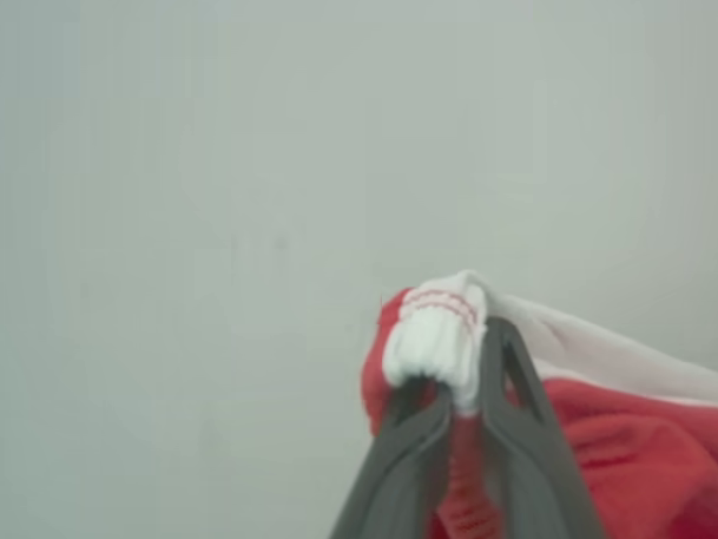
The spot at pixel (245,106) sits 41.1 centimeters from the camera.
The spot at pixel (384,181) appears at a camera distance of 44.7 centimeters.
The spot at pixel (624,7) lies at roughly 47.1 centimeters from the camera.
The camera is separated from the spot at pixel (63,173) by 39.0 centimeters.
